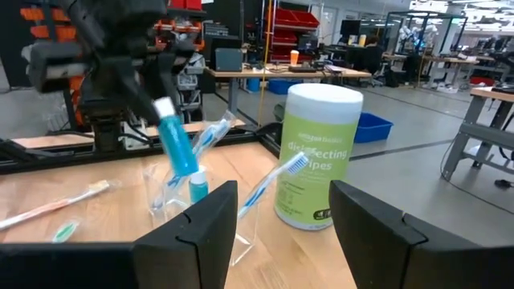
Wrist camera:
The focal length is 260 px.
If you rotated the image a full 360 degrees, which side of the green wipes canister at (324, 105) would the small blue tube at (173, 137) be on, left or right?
left
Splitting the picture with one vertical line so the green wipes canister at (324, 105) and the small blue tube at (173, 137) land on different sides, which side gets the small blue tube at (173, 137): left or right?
left
